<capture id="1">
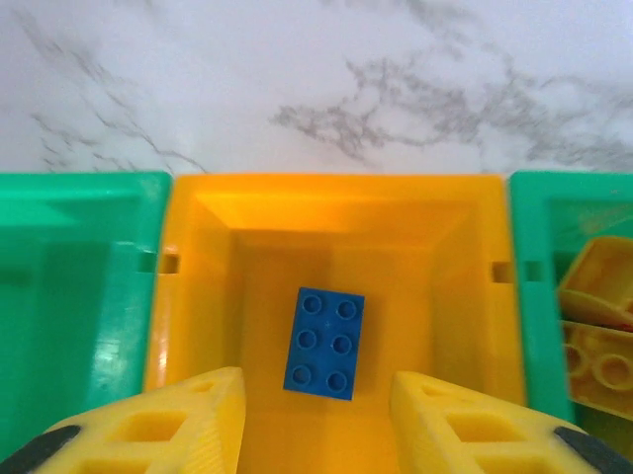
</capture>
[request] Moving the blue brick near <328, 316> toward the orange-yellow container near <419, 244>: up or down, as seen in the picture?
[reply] up
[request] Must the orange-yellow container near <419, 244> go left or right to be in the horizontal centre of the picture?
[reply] left
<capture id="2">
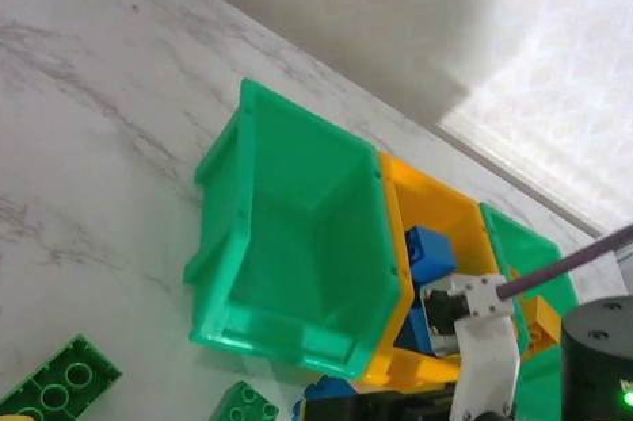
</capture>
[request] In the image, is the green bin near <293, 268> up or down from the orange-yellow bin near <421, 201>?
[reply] down
